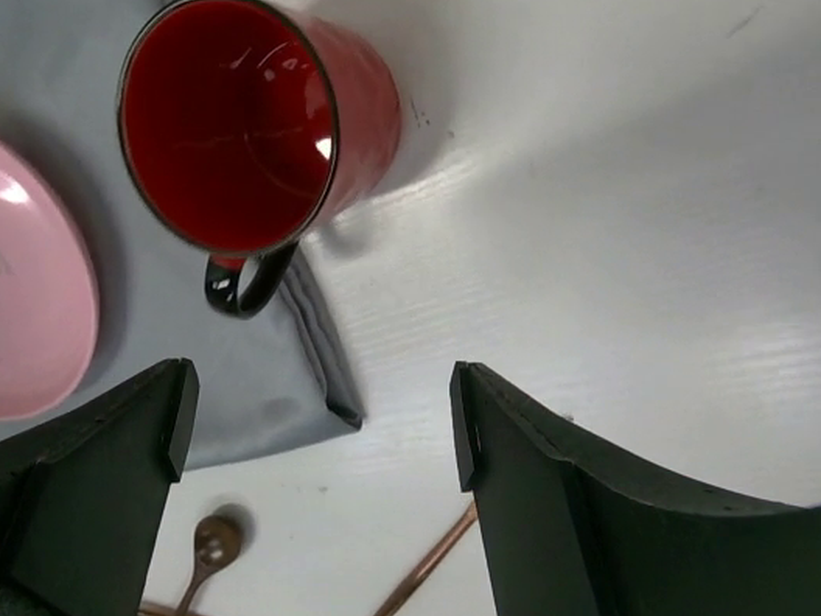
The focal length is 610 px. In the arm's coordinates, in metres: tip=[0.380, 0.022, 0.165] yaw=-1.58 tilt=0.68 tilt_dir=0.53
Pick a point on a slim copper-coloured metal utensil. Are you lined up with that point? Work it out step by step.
Slim copper-coloured metal utensil: at (153, 612)
Going straight down, the gripper lands at: (458, 250)
Error right in the image ≈ -0.210 m
Error up in the image ≈ -0.291 m
Image right, in the arm's axes = (cos(yaw), sin(yaw)) = (cos(-1.58), sin(-1.58)) = (-0.009, -1.000)
Image up, in the arm's axes = (-sin(yaw), cos(yaw)) = (1.000, -0.009)
Move = error right × image right + error up × image up = -0.210 × (-0.009, -1.000) + (-0.291) × (1.000, -0.009) = (-0.289, 0.213) m
Goal = tip + move = (0.380, 0.022) + (-0.289, 0.213) = (0.091, 0.235) m
Length of the move = √((-0.289)² + 0.213²) = 0.359 m
Lined up (within 0.02 m)? 0.359 ≥ 0.02, so no
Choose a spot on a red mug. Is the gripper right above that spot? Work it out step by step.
Red mug: at (260, 109)
Going straight down, the gripper lands at: (458, 250)
Error right in the image ≈ -0.092 m
Error up in the image ≈ 0.060 m
Image right, in the arm's axes = (cos(yaw), sin(yaw)) = (cos(-1.58), sin(-1.58)) = (-0.009, -1.000)
Image up, in the arm's axes = (-sin(yaw), cos(yaw)) = (1.000, -0.009)
Move = error right × image right + error up × image up = -0.092 × (-0.009, -1.000) + 0.060 × (1.000, -0.009) = (0.061, 0.091) m
Goal = tip + move = (0.380, 0.022) + (0.061, 0.091) = (0.441, 0.113) m
Length of the move = √(0.061² + 0.091²) = 0.110 m
Lined up (within 0.02 m)? 0.110 ≥ 0.02, so no
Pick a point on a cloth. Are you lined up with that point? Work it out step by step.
Cloth: at (5, 28)
Going straight down, the gripper lands at: (458, 250)
Error right in the image ≈ -0.248 m
Error up in the image ≈ 0.103 m
Image right, in the arm's axes = (cos(yaw), sin(yaw)) = (cos(-1.58), sin(-1.58)) = (-0.009, -1.000)
Image up, in the arm's axes = (-sin(yaw), cos(yaw)) = (1.000, -0.009)
Move = error right × image right + error up × image up = -0.248 × (-0.009, -1.000) + 0.103 × (1.000, -0.009) = (0.105, 0.247) m
Goal = tip + move = (0.380, 0.022) + (0.105, 0.247) = (0.485, 0.269) m
Length of the move = √(0.105² + 0.247²) = 0.268 m
Lined up (within 0.02 m)? 0.268 ≥ 0.02, so no
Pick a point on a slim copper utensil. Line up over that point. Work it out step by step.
Slim copper utensil: at (450, 540)
Going straight down, the gripper lands at: (458, 250)
Error right in the image ≈ 0.003 m
Error up in the image ≈ -0.160 m
Image right, in the arm's axes = (cos(yaw), sin(yaw)) = (cos(-1.58), sin(-1.58)) = (-0.009, -1.000)
Image up, in the arm's axes = (-sin(yaw), cos(yaw)) = (1.000, -0.009)
Move = error right × image right + error up × image up = 0.003 × (-0.009, -1.000) + (-0.160) × (1.000, -0.009) = (-0.160, -0.002) m
Goal = tip + move = (0.380, 0.022) + (-0.160, -0.002) = (0.220, 0.020) m
Length of the move = √((-0.160)² + (-0.002)²) = 0.160 m
Lined up before the move (within 0.02 m)? 0.160 ≥ 0.02, so no
